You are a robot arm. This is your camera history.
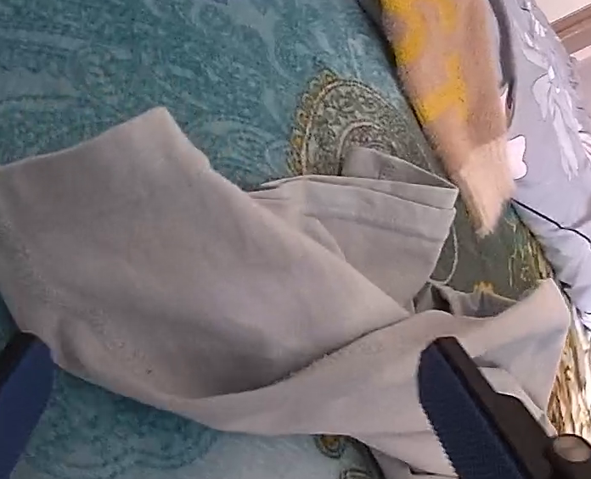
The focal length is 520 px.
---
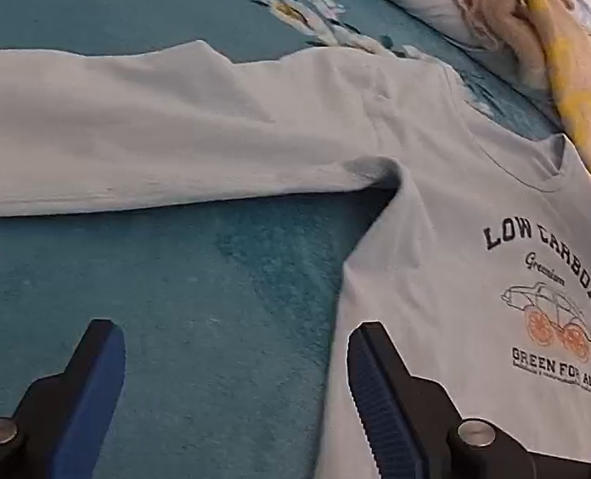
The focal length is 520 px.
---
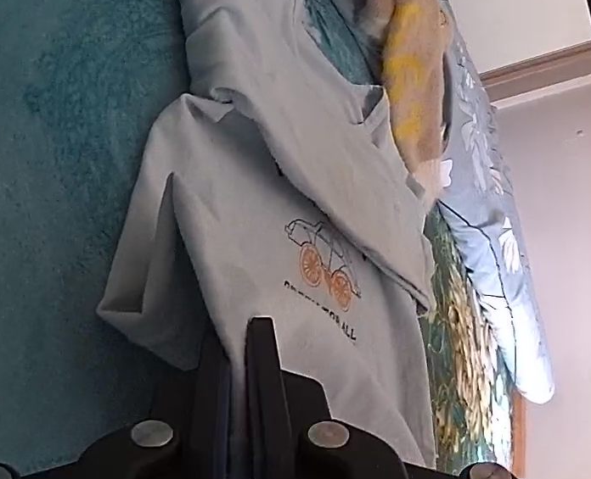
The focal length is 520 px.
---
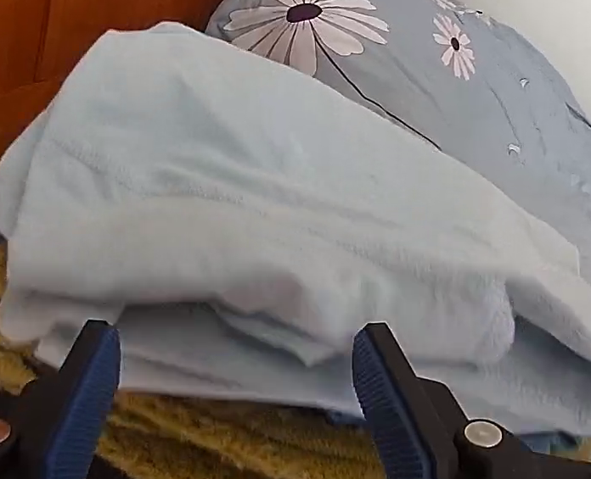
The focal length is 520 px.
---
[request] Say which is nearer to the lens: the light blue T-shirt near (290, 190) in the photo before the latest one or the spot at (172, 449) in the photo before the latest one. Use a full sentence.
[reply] Comparing how far the light blue T-shirt near (290, 190) in the photo before the latest one and the spot at (172, 449) in the photo before the latest one are from the camera, the nearer is the spot at (172, 449) in the photo before the latest one.
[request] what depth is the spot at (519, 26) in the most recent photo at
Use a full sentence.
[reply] Judging by eye, the spot at (519, 26) in the most recent photo is 62.1 inches from the camera.
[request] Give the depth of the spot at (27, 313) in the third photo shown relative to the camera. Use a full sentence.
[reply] The photo places the spot at (27, 313) in the third photo shown at a depth of 5.8 inches.
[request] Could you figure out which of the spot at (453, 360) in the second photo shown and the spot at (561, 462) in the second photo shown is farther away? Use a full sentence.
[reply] Ranking the spot at (453, 360) in the second photo shown and the spot at (561, 462) in the second photo shown by depth, the farther comes out as the spot at (453, 360) in the second photo shown.
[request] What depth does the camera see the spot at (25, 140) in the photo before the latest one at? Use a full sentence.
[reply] Seen from the camera, the spot at (25, 140) in the photo before the latest one lies at a depth of 6.2 inches.
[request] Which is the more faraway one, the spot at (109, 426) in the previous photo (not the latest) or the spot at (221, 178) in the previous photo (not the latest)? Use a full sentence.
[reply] As for the spot at (109, 426) in the previous photo (not the latest) and the spot at (221, 178) in the previous photo (not the latest), the farther away is the spot at (221, 178) in the previous photo (not the latest).
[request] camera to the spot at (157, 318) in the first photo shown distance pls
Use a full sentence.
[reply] The depth of the spot at (157, 318) in the first photo shown is 5.2 inches.
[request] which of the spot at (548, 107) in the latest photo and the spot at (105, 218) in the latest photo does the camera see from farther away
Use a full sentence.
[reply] Ranking the spot at (548, 107) in the latest photo and the spot at (105, 218) in the latest photo by depth, the farther comes out as the spot at (548, 107) in the latest photo.
